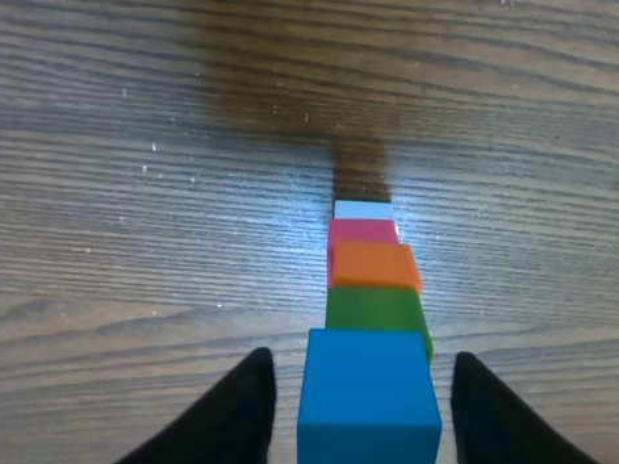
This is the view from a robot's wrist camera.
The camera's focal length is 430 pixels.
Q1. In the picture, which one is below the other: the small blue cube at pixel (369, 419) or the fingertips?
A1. The small blue cube at pixel (369, 419)

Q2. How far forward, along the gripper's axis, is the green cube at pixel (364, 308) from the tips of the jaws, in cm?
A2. About 1.8 centimetres

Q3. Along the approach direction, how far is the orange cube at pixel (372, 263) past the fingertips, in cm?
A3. About 3.8 centimetres

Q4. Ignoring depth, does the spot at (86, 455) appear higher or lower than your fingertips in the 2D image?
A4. Lower

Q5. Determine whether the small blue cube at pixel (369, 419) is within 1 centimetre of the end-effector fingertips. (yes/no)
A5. No

